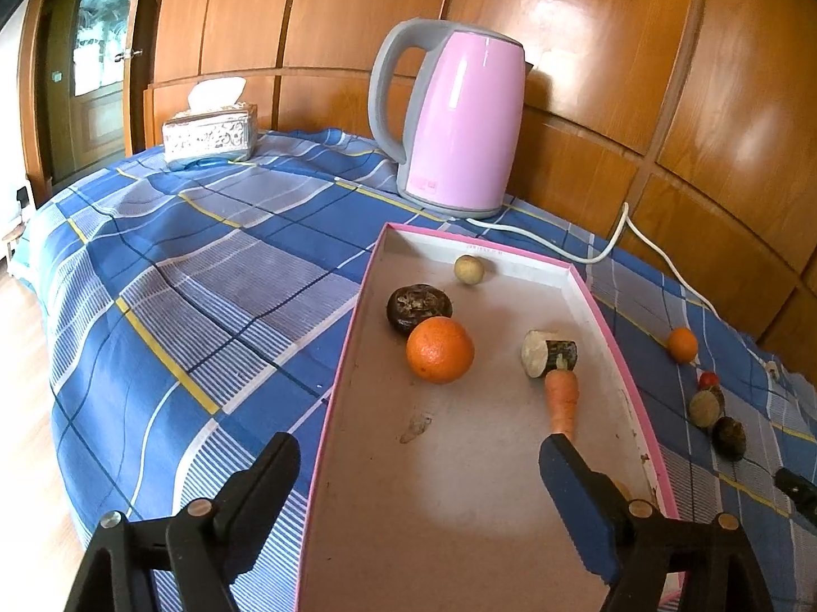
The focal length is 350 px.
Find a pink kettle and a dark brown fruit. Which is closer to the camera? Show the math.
Pink kettle: pixel (454, 155), depth ≈ 35.6 cm
Dark brown fruit: pixel (410, 305), depth ≈ 22.8 cm
Compare the depths: 22.8 < 35.6
Closer to the camera: dark brown fruit
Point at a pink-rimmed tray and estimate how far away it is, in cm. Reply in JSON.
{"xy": [435, 540], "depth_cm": 14.2}
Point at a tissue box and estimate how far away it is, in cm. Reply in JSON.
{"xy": [226, 132], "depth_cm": 44.7}
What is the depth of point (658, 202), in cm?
42.5
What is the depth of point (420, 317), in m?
0.224
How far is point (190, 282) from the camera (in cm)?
24.0
